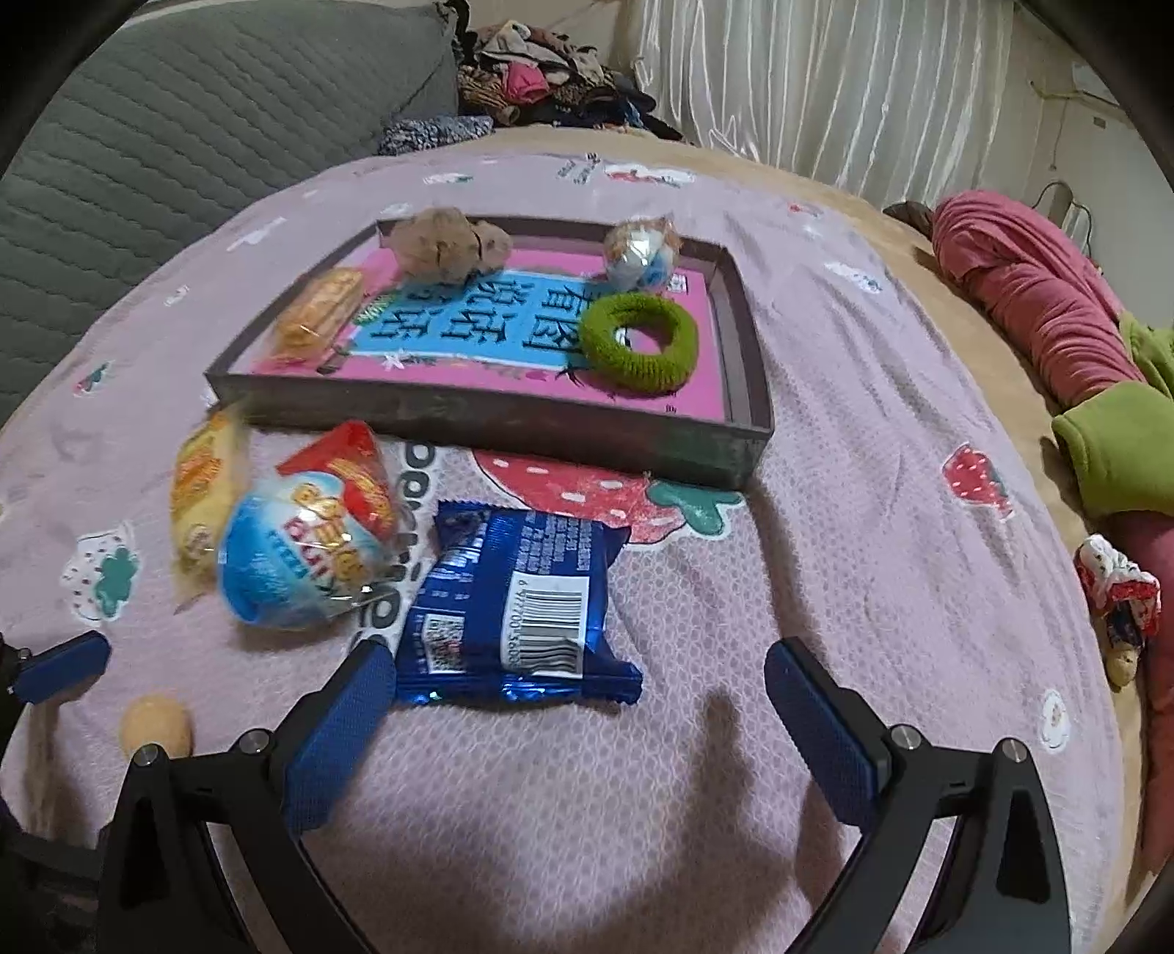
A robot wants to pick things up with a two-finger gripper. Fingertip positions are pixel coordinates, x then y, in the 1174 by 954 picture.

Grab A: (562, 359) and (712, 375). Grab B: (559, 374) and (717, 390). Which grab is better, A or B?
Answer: A

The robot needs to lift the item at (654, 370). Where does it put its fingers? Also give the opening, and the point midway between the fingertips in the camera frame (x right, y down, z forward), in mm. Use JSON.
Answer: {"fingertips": [[559, 337], [711, 357]], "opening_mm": 87, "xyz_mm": [30, -94, 239]}

